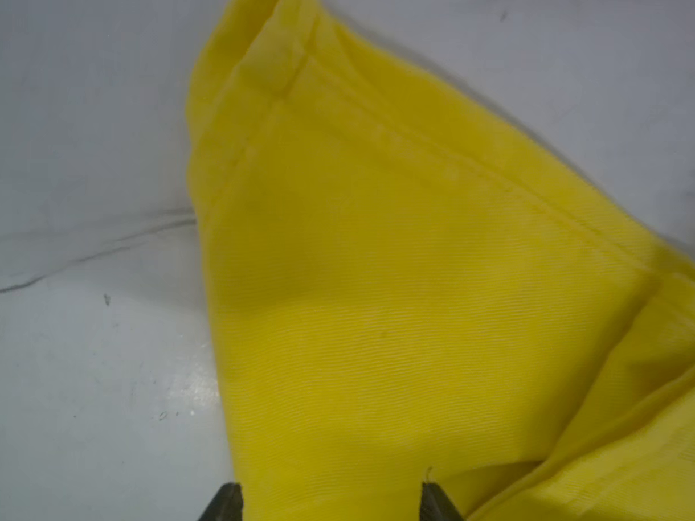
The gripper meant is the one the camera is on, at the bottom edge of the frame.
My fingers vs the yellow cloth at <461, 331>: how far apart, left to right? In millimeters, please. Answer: That's 58 millimeters to the right.
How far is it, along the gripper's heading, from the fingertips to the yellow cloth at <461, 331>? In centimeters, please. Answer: The yellow cloth at <461, 331>: 6.0 centimeters.
